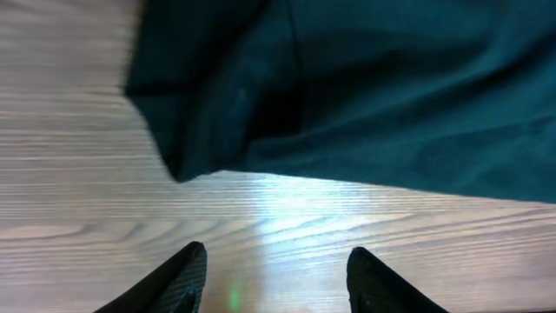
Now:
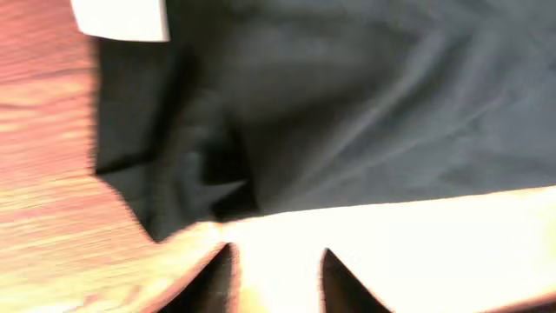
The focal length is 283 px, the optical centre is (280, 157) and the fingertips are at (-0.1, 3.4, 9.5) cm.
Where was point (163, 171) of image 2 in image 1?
[207, 103]
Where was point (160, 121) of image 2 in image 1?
[210, 49]
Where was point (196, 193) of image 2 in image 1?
[234, 134]
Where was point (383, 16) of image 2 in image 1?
out of view
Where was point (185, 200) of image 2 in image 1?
[220, 140]
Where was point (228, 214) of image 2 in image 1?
[259, 165]
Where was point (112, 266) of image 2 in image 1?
[119, 198]
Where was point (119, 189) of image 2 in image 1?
[146, 117]
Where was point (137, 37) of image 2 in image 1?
out of view
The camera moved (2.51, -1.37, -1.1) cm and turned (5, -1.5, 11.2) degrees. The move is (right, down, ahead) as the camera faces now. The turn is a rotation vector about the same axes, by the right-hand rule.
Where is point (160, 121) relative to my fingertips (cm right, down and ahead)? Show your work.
Same point in image 1: (210, 49)
Lens distortion: small
With the camera's turn undone = (210, 49) rotated by (-5, 1.5, -11.2) degrees = (203, 91)
Disparity in x = 203 - 160 = 43 px
Pixels from centre = 203 - 280 = -77 px
Depth = (focal length * move right - pixels from centre * move ahead) / disparity = (283 * 2.51 - (-77) * (-1.1)) / 43 = (710.33 - 84.7) / 43 = 625.63 / 43 = 14.5 cm
Right of the camera = (x - centre x) * depth / focal length = (160 - 280) * 14.5 / 283 = -6.1 cm
Down from the camera = (y - centre y) * depth / focal length = (121 - 157) * 14.5 / 283 = -1.8 cm
From the fingertips = (right, down, depth) - fingertips = (-6.1, -1.8, 14.5) - (-0.1, 3.4, 9.5) = (-6.0, -5.2, 5.0) cm
Between the fingers? no
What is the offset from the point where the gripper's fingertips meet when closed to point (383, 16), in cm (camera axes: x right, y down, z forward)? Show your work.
Same point in image 1: out of view, so can't triangulate
Estimated depth: about 13.9 cm
Right of the camera = (x - centre x) * depth / focal length = (383 - 280) * 13.9 / 283 = 5.1 cm
Down from the camera = (y - centre y) * depth / focal length = (16 - 157) * 13.9 / 283 = -6.9 cm
From the fingertips = (right, down, depth) - fingertips = (5.1, -6.9, 13.9) - (-0.1, 3.4, 9.5) = (5.2, -10.3, 4.4) cm
Between the fingers? no
